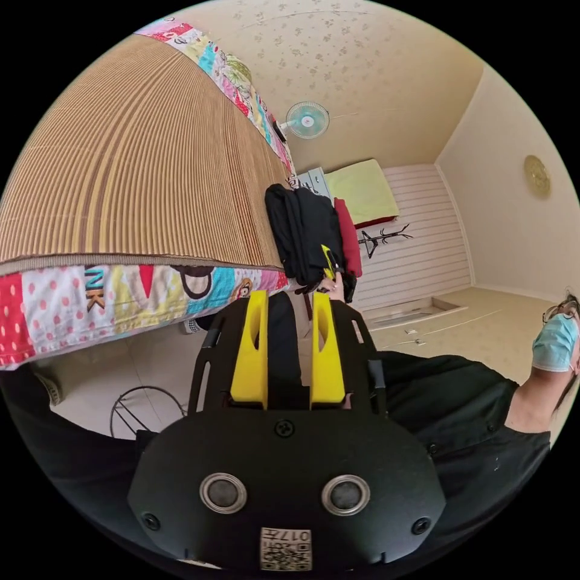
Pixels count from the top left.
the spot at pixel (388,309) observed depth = 2.60 meters
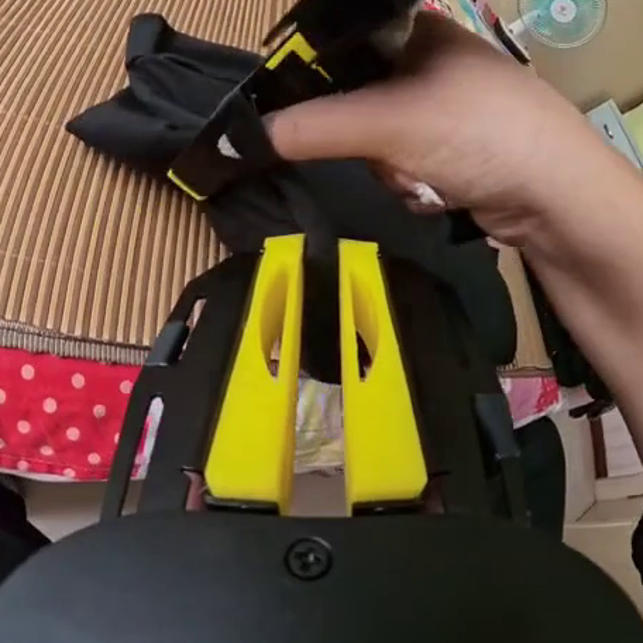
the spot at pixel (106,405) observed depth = 0.24 meters
